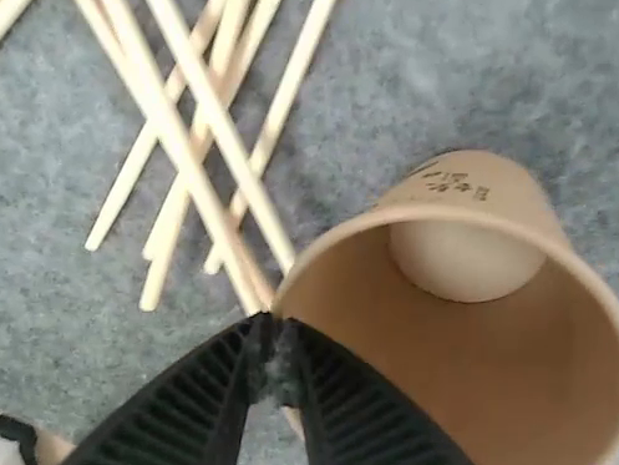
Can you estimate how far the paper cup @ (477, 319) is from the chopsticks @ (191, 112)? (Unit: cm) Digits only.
11.9
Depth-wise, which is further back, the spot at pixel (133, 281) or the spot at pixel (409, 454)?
spot at pixel (133, 281)
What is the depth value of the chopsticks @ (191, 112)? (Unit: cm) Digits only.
18.2
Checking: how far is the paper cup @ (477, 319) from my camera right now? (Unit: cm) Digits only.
19.3
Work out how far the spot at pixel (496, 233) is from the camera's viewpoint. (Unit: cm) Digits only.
19.6
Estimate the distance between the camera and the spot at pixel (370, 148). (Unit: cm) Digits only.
18.7
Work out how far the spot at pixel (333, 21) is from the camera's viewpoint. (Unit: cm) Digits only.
17.3
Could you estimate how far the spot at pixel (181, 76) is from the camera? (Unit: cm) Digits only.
17.6
